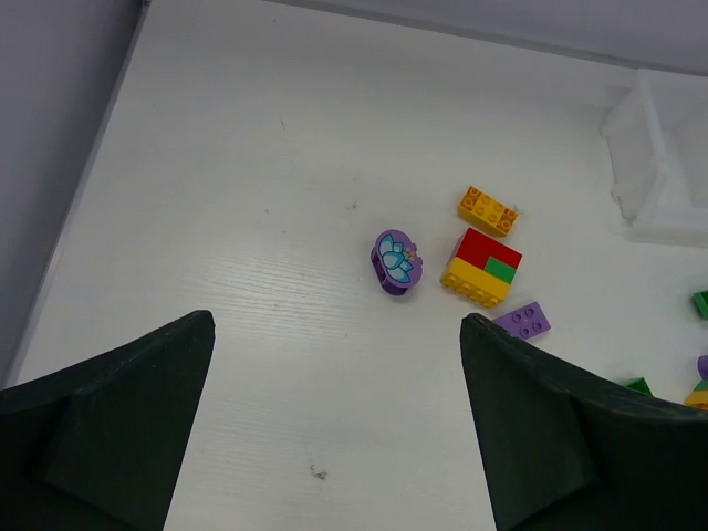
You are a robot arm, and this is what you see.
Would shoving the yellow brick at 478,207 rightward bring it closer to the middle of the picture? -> no
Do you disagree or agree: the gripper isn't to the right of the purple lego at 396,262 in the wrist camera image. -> agree
